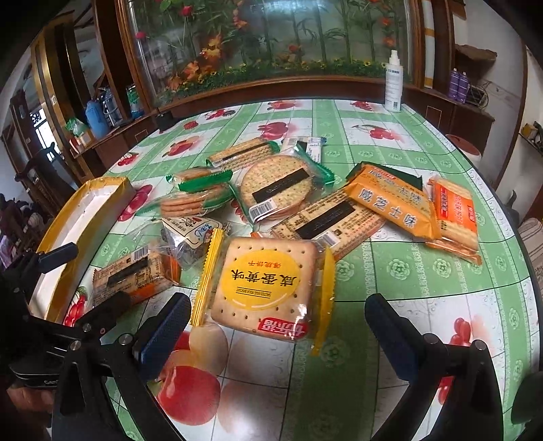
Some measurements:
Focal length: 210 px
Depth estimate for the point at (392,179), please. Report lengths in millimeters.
Depth: 188 millimeters.
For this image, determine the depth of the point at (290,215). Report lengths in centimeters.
18.6 centimeters or so.
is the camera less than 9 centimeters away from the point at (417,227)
no
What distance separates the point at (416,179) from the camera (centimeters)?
The camera is 21.5 centimeters from the point at (416,179).
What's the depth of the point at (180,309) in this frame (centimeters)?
Its depth is about 9.3 centimeters.
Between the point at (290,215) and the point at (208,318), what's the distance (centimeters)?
Roughly 11.3 centimeters.
